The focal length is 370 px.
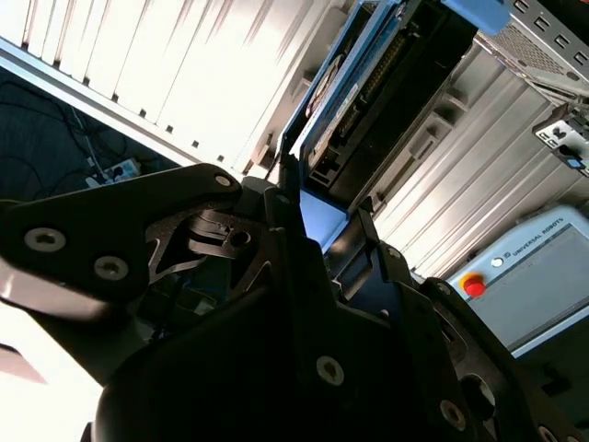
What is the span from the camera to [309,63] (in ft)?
1.46

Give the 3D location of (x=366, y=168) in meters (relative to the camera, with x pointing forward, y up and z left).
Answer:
(0.126, 0.017, -0.026)

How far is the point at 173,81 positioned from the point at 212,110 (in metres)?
0.06

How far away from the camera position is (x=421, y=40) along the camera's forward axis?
10.8 cm

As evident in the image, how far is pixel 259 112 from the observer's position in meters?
0.48

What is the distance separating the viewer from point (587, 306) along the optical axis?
585mm

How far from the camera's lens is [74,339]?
2.48 inches

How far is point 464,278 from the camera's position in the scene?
0.56 m

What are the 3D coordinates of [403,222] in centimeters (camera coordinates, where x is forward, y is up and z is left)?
(55.8, -0.5, -16.9)

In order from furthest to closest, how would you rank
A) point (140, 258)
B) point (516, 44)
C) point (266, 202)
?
1. point (516, 44)
2. point (266, 202)
3. point (140, 258)

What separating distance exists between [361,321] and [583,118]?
1.268 feet

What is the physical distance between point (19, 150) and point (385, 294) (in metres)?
1.73

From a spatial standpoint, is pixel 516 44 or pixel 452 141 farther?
pixel 452 141

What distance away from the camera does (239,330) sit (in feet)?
0.24

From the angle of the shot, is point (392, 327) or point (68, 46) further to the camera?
point (68, 46)

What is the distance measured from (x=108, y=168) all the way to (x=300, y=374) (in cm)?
157.3

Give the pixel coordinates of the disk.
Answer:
(323, 87)

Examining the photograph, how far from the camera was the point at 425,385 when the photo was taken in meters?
0.07
